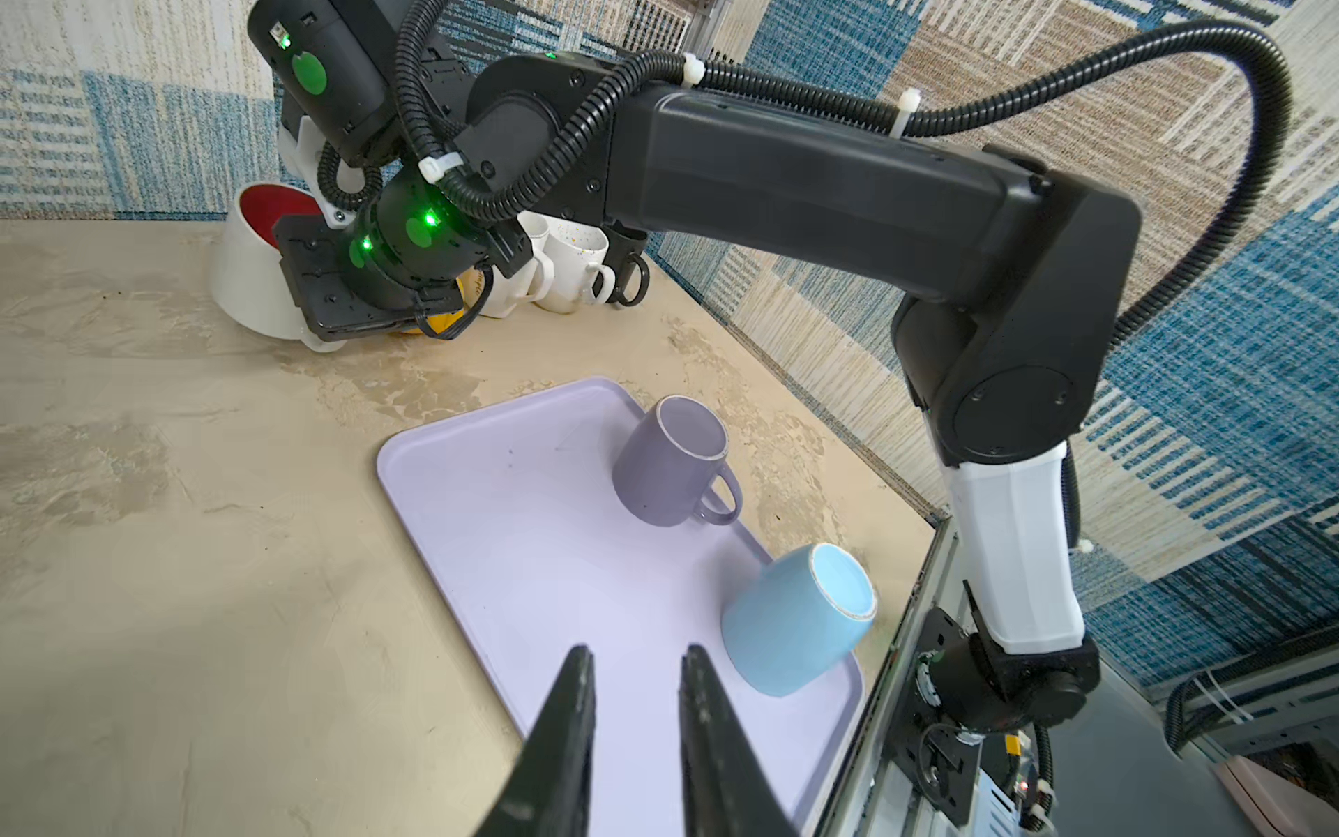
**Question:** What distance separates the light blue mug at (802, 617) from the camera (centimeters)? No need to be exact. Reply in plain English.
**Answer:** The camera is separated from the light blue mug at (802, 617) by 33 centimeters.

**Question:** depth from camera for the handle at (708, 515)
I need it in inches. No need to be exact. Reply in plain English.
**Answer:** The handle at (708, 515) sits 18 inches from the camera.

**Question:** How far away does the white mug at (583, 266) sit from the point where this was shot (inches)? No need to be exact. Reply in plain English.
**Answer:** The range from the camera to the white mug at (583, 266) is 22 inches.

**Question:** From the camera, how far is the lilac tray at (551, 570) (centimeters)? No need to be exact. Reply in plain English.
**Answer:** Seen from the camera, the lilac tray at (551, 570) lies at a depth of 36 centimeters.

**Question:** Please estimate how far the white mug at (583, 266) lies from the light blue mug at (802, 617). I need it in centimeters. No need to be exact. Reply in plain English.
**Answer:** The 3D distance between the white mug at (583, 266) and the light blue mug at (802, 617) comes to 41 centimeters.

